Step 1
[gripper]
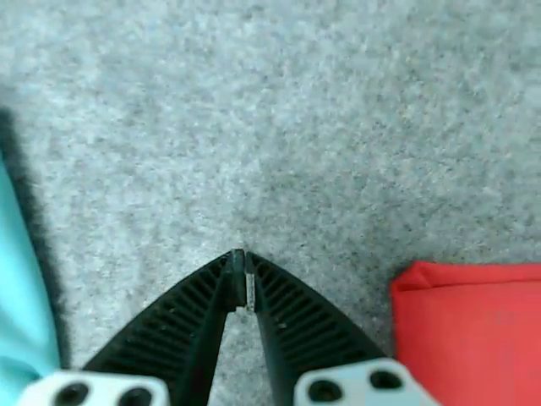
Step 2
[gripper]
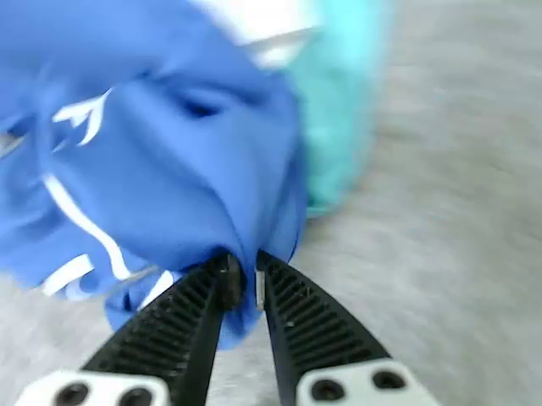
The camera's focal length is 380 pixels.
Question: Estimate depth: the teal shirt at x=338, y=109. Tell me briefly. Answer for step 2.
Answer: Roughly 20.2 cm.

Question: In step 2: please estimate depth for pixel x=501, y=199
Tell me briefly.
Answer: I'd estimate 22.7 cm.

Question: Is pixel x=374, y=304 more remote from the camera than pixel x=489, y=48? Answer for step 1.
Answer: Yes.

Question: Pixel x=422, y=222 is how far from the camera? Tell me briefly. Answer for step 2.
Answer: Somewhere near 23.0 cm.

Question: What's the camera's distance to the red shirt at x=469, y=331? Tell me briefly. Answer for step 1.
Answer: 14.0 cm or so.

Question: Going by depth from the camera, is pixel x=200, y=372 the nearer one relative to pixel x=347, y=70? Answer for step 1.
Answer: Yes.

